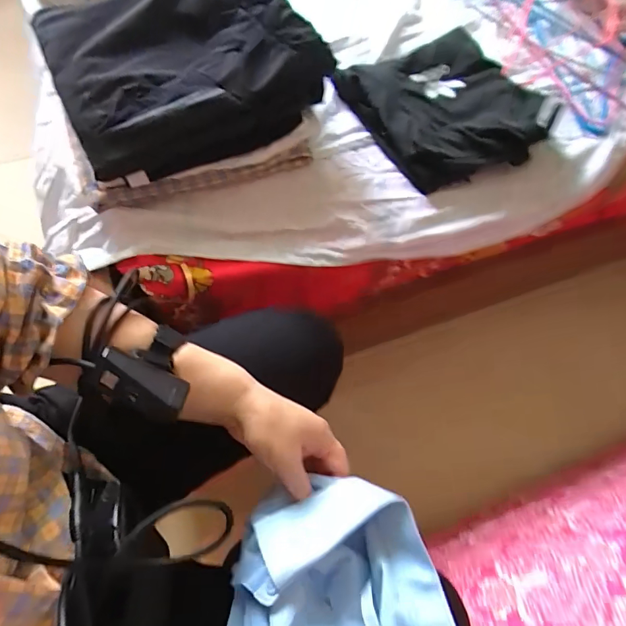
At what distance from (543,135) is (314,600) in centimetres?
59.4

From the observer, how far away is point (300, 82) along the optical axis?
1.603 ft

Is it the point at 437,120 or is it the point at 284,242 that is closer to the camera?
the point at 284,242

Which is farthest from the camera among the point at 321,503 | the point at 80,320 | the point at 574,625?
the point at 574,625

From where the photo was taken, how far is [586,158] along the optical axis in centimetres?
58.7

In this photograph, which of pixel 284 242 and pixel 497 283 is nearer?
pixel 284 242

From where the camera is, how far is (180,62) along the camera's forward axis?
48.4cm

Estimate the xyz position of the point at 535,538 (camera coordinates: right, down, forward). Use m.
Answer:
(0.296, 0.301, 0.558)

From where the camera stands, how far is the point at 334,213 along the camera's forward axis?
53.0 cm

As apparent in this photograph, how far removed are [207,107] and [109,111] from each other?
0.342 feet

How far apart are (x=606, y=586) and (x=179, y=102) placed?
0.723 m

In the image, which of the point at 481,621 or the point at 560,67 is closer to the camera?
the point at 481,621

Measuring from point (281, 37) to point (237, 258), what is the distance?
25.7cm

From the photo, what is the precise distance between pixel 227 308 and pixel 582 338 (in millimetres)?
879

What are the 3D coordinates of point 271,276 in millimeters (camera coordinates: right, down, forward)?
(-51, -44, 509)

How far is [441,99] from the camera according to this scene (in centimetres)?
58.6

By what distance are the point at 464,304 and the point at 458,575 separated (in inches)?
20.14

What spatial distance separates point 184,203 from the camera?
52.3cm

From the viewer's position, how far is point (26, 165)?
1.135 m

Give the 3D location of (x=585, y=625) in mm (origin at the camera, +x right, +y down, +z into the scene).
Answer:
(296, 339, 455)

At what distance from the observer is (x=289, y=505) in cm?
37.7

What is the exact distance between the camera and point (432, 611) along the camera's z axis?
340 mm

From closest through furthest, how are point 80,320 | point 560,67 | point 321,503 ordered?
point 80,320
point 321,503
point 560,67
